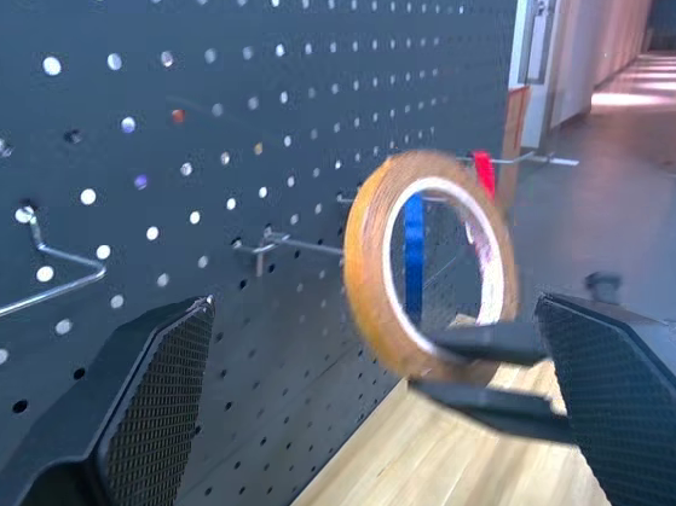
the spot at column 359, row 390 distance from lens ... 43.1 centimetres
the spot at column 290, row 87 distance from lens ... 27.6 centimetres
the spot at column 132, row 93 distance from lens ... 19.8 centimetres
